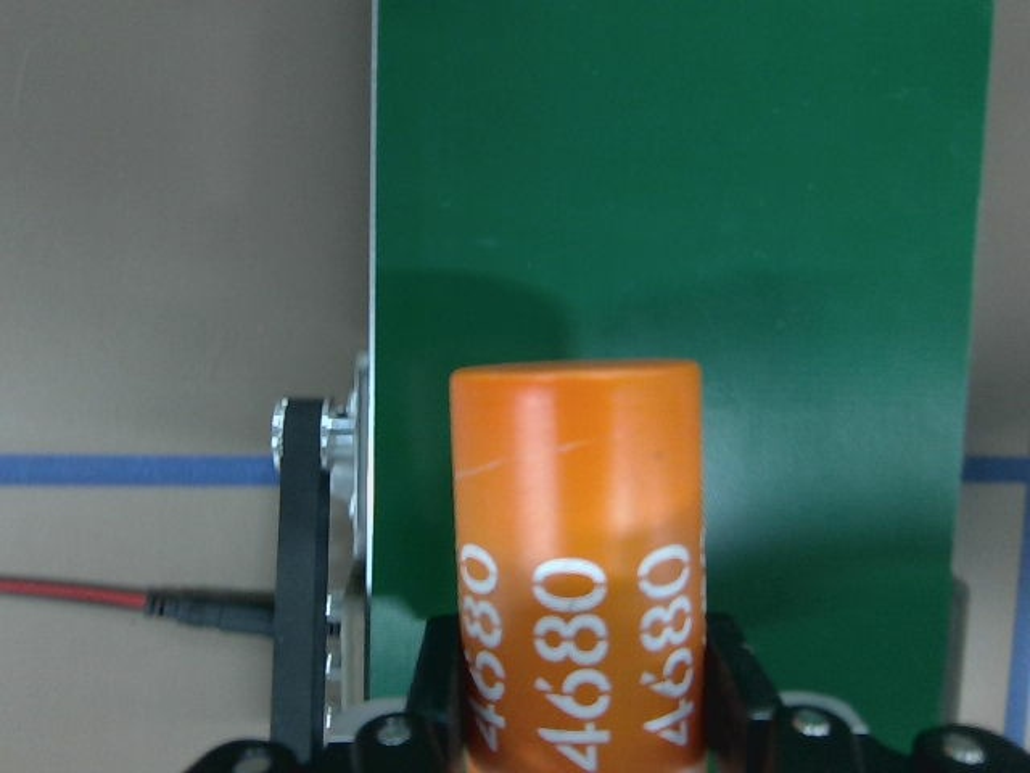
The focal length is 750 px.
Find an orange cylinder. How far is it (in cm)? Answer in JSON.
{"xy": [576, 454], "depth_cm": 10.9}
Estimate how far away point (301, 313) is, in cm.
23.6
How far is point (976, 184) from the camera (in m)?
0.180
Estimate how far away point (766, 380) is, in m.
0.180
